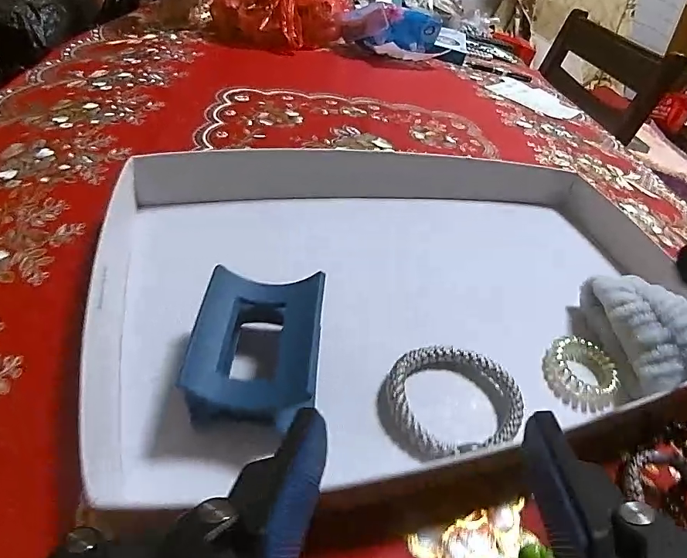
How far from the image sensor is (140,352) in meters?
0.194

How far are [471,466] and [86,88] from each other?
1.685 feet

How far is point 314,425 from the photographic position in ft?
0.359

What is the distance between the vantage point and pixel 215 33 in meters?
0.662

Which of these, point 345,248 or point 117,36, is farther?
point 117,36

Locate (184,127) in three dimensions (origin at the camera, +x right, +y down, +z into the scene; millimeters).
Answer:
(-138, -128, 376)

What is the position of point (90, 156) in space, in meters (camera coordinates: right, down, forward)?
(-0.197, -0.095, 0.321)

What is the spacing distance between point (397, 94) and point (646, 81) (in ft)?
1.569

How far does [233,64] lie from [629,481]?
22.73 inches

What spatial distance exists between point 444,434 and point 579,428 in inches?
2.13

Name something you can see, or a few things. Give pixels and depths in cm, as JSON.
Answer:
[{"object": "white tray", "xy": [108, 298], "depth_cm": 19.0}]

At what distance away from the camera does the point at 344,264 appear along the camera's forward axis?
260 millimetres

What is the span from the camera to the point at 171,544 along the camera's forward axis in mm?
69

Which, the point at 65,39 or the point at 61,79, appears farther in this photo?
the point at 65,39

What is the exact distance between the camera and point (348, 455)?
0.557 feet

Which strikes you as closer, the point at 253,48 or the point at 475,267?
the point at 475,267

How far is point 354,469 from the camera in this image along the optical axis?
16.6 centimetres

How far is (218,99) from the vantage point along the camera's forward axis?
435mm
